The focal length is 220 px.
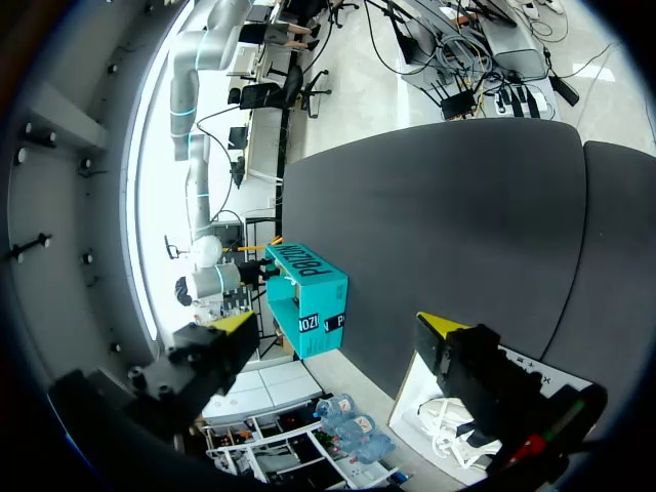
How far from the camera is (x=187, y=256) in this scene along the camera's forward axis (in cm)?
224.1

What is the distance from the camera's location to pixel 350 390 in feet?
6.83

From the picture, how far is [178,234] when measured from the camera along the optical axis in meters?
2.67

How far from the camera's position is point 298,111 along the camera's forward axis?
2.82 m

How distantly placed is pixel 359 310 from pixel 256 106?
2.47m

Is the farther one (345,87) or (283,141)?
(283,141)

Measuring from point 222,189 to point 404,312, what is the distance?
314.8cm

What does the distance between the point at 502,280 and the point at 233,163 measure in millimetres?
3174

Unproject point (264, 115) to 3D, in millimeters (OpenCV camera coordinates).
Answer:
(-1111, -2054, 2978)

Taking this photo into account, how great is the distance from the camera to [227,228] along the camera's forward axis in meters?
2.76

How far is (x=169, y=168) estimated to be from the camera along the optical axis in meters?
2.39

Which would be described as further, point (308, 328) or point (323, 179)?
point (323, 179)

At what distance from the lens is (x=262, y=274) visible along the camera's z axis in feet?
2.62

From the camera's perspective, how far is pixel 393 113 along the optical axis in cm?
135.3

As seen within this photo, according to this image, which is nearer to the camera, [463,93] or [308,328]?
[308,328]

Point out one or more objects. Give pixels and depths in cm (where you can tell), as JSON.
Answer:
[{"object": "shoebox", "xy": [410, 395], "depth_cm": 35.8}, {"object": "sneaker", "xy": [446, 420]}]

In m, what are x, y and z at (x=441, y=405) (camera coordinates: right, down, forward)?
(0.222, 0.337, 0.304)

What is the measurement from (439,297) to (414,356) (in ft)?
0.42
